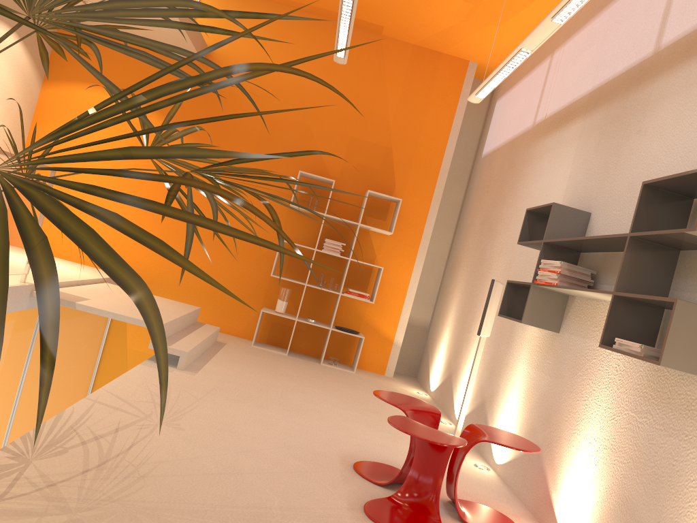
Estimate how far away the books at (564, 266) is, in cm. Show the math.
Endpoints: (541, 262), (596, 271)
True size ~ 33.0 cm
Size in the image = sqrt((596 - 541)**2 + (271 - 262)**2) = 56 px
Focal length ~ 600 px
Distance = focal length * true size / size in the image = 600 * 33.0 / 56 = 353.6 cm
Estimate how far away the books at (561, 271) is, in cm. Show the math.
Endpoints: (539, 267), (590, 276)
True size ~ 30.7 cm
Size in the image = sqrt((590 - 539)**2 + (276 - 267)**2) = 52 px
Distance = focal length * true size / size in the image = 600 * 30.7 / 52 = 354.2 cm
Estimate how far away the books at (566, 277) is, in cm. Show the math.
Endpoints: (538, 270), (593, 281)
True size ~ 33.1 cm
Size in the image = sqrt((593 - 538)**2 + (281 - 270)**2) = 56 px
Distance = focal length * true size / size in the image = 600 * 33.1 / 56 = 354.6 cm
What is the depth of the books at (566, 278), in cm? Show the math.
Endpoints: (537, 275), (588, 283)
True size ~ 30.5 cm
Size in the image = sqrt((588 - 537)**2 + (283 - 275)**2) = 52 px
Distance = focal length * true size / size in the image = 600 * 30.5 / 52 = 351.9 cm
